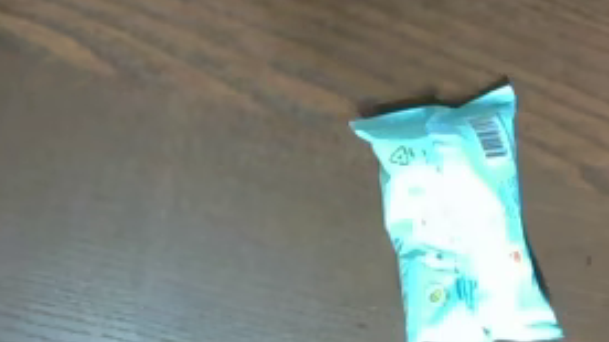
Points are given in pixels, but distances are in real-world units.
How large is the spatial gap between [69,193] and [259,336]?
0.114 meters

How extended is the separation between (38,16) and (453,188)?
21.3cm

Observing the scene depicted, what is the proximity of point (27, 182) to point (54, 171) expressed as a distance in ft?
0.042

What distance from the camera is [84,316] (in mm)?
353

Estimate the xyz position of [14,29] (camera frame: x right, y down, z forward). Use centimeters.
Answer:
(-13.6, -6.7, 35.2)

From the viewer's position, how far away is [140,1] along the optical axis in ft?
1.168

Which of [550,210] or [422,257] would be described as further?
[550,210]

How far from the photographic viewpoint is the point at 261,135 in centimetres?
35.9

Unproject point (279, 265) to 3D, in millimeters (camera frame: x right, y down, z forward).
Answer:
(-11, 46, 359)

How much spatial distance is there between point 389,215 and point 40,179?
0.544ft

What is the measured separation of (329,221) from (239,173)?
51 millimetres

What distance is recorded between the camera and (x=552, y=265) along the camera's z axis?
0.368m

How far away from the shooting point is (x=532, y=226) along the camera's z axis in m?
0.368

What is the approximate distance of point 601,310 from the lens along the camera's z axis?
370 mm

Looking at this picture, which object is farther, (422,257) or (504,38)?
(504,38)

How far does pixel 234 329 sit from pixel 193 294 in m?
0.027

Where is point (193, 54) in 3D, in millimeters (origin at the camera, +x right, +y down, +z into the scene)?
(-54, -58, 357)

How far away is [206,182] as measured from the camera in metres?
0.357

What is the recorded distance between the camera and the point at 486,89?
0.367 metres

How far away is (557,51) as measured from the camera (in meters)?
0.370
